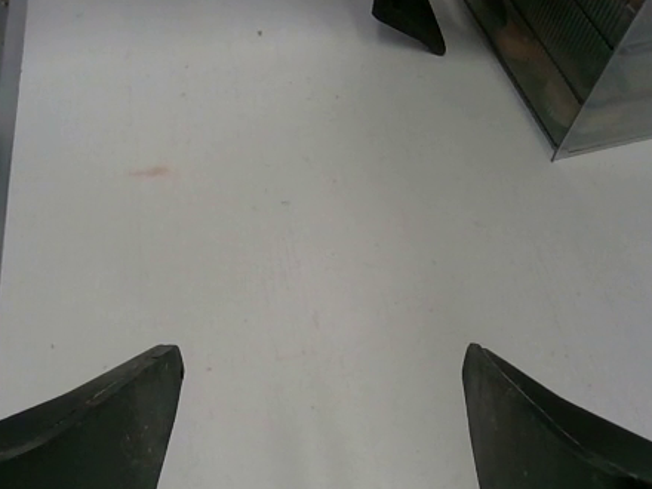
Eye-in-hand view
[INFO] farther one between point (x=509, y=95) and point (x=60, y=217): Point (x=509, y=95).
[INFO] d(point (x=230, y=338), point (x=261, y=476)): 9.4 cm.
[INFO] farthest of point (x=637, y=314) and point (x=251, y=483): Point (x=637, y=314).
